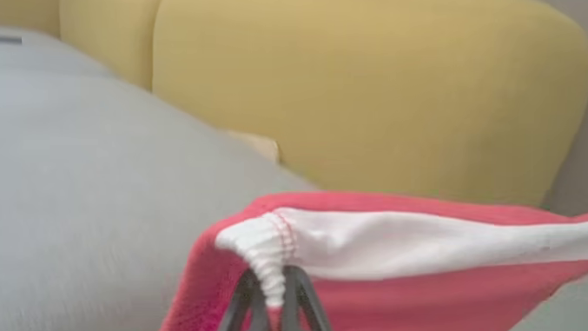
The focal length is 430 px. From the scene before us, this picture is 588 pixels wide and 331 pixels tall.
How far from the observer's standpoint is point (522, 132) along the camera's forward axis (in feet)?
2.037

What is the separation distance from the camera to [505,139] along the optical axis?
1.990 feet

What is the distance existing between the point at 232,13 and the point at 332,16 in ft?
1.064

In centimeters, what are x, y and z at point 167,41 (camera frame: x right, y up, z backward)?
(-37.7, 36.4, -132.0)

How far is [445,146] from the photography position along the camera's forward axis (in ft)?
2.048

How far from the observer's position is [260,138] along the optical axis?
0.947 meters

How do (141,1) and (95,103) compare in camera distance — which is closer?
(95,103)

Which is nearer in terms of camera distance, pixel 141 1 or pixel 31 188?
pixel 31 188

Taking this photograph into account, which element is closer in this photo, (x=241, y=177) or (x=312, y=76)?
(x=241, y=177)

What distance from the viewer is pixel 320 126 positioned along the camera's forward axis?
0.812 meters

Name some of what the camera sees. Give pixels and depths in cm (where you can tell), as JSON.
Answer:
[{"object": "white waistband", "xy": [429, 241]}, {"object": "red garment", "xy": [412, 321]}, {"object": "yellow backrest", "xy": [375, 76], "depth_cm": 71.5}, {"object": "grey sofa seat", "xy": [63, 197], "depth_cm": 49.0}]

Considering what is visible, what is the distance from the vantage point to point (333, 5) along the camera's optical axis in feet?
2.681

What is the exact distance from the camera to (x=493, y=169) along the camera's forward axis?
2.032ft

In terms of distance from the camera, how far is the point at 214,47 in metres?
1.108

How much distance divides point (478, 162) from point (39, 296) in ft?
1.844

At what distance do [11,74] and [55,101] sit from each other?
12.71 inches

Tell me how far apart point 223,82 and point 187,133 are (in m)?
0.272

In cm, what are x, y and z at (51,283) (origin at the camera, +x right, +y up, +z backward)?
(-22.4, -10.7, -36.8)
